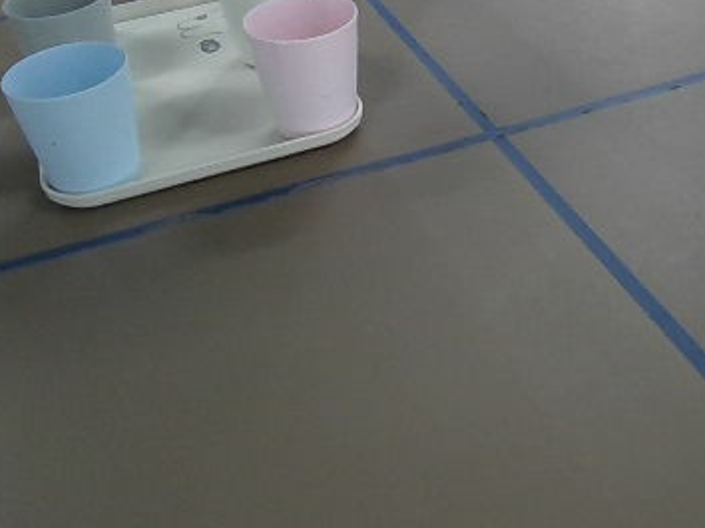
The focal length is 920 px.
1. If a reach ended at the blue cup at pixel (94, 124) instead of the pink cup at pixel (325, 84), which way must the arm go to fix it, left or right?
right
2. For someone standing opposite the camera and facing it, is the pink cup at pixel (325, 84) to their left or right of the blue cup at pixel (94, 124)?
left
